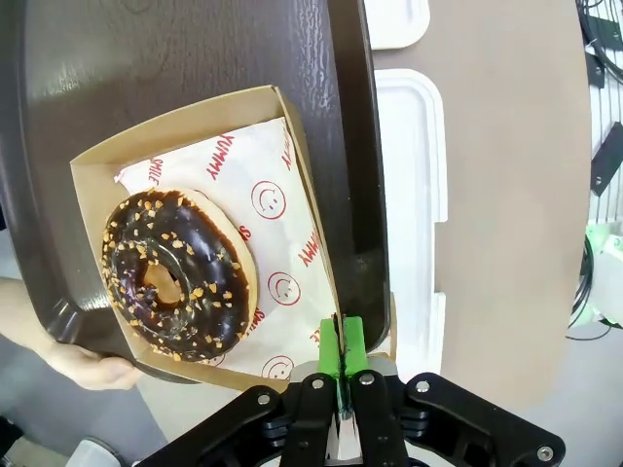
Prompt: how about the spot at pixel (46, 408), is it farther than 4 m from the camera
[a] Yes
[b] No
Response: b

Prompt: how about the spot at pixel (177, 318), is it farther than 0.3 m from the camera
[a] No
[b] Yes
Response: a

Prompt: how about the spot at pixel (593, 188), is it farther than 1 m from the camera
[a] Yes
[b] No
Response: b

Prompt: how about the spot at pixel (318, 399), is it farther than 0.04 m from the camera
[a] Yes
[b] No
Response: a

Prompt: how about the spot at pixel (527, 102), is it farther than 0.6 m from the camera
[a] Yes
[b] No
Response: b

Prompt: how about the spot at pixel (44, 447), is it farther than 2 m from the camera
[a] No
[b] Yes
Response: b

